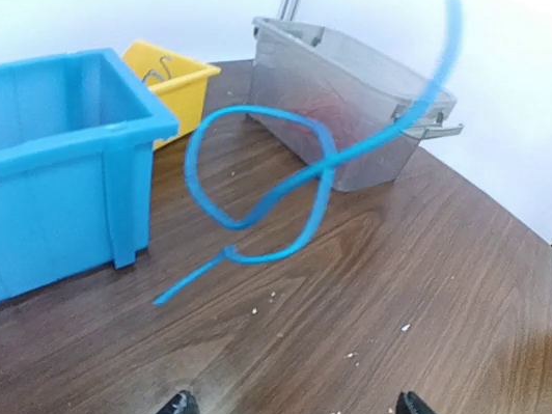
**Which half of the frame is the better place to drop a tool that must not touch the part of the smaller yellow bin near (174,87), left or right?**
Right

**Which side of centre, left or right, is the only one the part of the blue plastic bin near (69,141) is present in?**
Left

